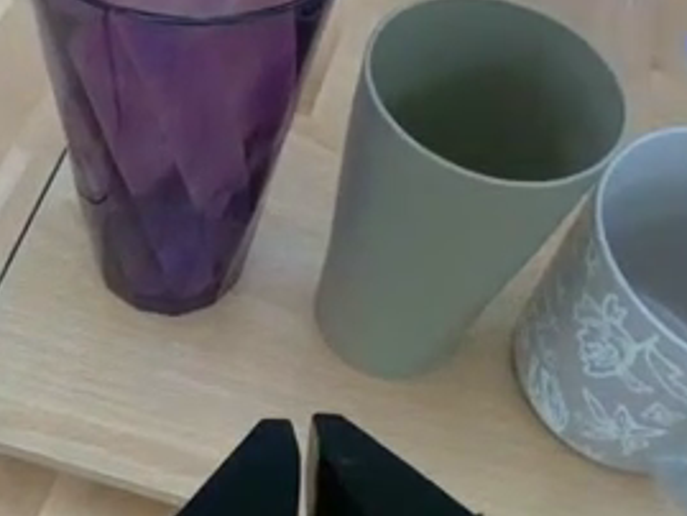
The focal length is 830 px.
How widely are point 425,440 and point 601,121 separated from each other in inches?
5.23

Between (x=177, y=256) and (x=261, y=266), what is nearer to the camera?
(x=177, y=256)

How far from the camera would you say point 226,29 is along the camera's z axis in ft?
0.648

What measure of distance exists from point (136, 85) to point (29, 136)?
0.232 m

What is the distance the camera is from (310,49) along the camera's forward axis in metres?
0.231

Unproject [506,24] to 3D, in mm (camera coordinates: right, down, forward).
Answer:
(48, -70, 263)

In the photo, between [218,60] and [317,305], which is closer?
[218,60]

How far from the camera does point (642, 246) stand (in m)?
0.350

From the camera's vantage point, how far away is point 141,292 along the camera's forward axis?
1.016ft

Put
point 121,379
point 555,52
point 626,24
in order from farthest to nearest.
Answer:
point 626,24 > point 121,379 > point 555,52

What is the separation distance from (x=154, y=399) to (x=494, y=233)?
141mm

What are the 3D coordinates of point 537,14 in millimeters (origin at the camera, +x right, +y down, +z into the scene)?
(56, -72, 262)

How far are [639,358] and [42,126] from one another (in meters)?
0.308

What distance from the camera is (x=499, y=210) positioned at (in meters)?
0.232

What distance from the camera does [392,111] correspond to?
0.267 metres

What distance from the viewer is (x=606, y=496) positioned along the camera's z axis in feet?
1.051

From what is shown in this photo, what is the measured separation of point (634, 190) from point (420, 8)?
115mm

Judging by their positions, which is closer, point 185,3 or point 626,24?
point 185,3

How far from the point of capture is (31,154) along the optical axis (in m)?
0.408

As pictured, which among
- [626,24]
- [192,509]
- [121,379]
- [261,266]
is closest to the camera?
[192,509]

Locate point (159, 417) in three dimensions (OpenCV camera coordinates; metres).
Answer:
(-0.068, 0.059, 0.298)

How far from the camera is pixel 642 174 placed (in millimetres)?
310

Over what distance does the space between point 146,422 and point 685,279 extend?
22.5cm
